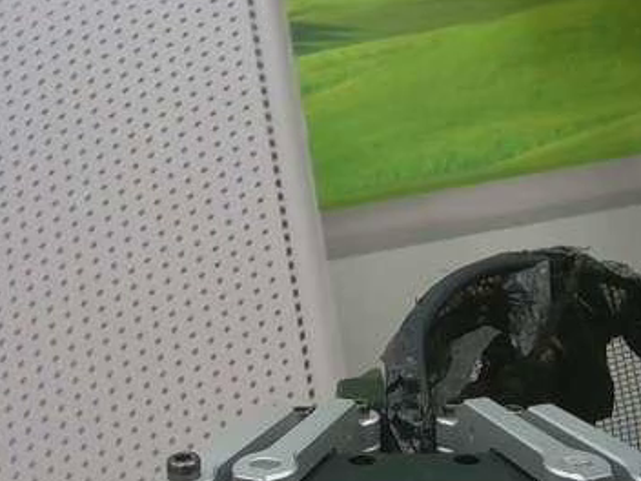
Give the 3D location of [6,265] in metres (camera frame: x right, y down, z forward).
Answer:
(-0.313, 0.025, 0.732)

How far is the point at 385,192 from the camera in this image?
1.244 m

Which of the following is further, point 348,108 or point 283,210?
point 348,108

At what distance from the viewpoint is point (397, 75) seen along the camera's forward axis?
4.145 ft

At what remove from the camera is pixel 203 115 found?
0.735 meters

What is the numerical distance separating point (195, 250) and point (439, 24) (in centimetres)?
75.4

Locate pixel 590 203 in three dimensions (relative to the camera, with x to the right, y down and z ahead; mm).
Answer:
(466, -64, 1214)

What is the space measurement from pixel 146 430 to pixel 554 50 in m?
0.950

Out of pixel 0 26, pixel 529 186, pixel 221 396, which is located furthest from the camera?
pixel 529 186

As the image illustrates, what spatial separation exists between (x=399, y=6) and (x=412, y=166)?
0.294 m

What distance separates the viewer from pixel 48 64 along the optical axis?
75.3 cm

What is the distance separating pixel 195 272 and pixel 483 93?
2.394ft

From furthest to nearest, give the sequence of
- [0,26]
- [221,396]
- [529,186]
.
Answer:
1. [529,186]
2. [0,26]
3. [221,396]

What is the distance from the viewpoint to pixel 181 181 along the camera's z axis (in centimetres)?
72.9

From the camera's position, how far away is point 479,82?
1.251 meters

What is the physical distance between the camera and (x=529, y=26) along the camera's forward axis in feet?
4.114

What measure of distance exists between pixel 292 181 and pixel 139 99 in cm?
17.8

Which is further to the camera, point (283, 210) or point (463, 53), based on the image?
point (463, 53)

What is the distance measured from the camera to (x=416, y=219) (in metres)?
1.235

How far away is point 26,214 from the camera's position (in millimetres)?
737

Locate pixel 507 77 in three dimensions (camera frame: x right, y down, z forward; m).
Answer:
(0.329, -0.287, 1.247)

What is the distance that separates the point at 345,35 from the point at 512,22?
30.0 centimetres

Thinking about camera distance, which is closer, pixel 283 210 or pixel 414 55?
pixel 283 210
